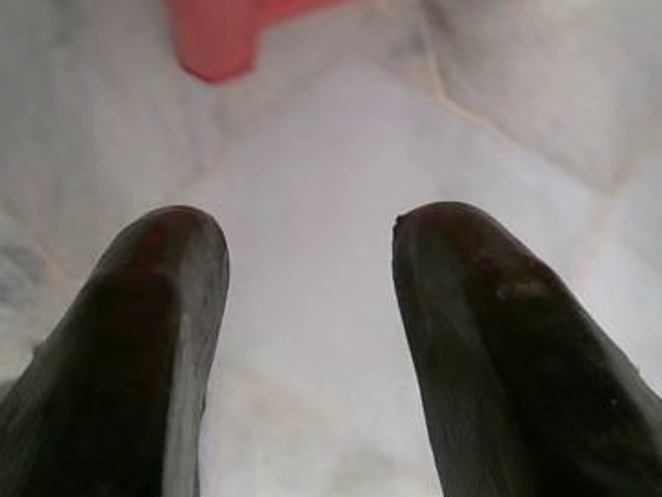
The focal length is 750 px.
<question>Is the distance from the camera to the point at (479, 277) smaller than the distance from the camera to the point at (631, 153)? Answer in JSON.</question>
<answer>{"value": true}</answer>
<question>depth from camera for the point at (81, 147)
Use cm. Round it. Answer in JSON.</question>
<answer>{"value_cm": 63}</answer>
<question>Compute the norm of the vector from the point at (151, 305) to the point at (631, 153). Use cm. Round it. Answer in JSON.</question>
<answer>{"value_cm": 66}</answer>
<question>Estimate how far the point at (545, 342) lies from the point at (4, 136) in the physical scene. Use cm. Round it. Answer in JSON.</question>
<answer>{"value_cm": 64}</answer>
<question>If I'm looking through this camera, how far away is the point at (4, 136) (cm)? Round it. Answer in JSON.</question>
<answer>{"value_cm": 62}</answer>
<question>Is the point at (321, 327) farther from the camera than the point at (545, 342)? Answer in JSON.</question>
<answer>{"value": true}</answer>
